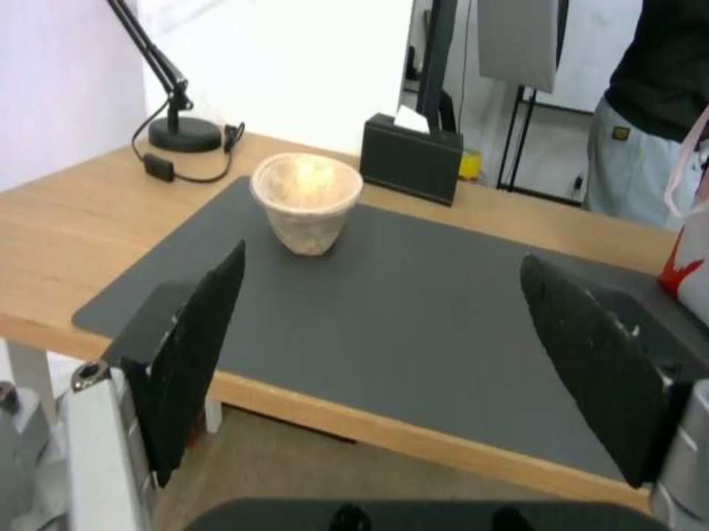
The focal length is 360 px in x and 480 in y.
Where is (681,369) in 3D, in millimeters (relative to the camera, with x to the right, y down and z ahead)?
(69, 17, 76)

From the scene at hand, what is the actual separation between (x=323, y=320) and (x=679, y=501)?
341mm

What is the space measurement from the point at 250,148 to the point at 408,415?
2.150ft

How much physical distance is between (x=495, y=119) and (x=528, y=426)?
2984mm

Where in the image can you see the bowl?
(307, 199)

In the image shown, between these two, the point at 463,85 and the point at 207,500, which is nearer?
the point at 207,500

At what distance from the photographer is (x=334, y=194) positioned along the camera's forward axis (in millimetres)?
551

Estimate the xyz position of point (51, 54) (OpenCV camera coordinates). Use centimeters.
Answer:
(-72.0, -37.1, 83.7)

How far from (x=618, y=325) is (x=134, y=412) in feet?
0.38

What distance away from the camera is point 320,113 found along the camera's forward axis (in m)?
0.90

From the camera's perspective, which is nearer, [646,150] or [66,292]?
[66,292]

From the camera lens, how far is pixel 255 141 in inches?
34.37

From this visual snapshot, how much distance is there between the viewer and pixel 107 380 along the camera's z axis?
0.08m

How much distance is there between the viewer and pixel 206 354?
0.11 m

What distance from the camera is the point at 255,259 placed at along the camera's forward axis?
46.5 centimetres

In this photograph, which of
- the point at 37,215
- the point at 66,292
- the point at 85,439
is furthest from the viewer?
the point at 37,215

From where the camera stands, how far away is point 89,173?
58.6cm

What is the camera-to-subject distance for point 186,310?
96 millimetres
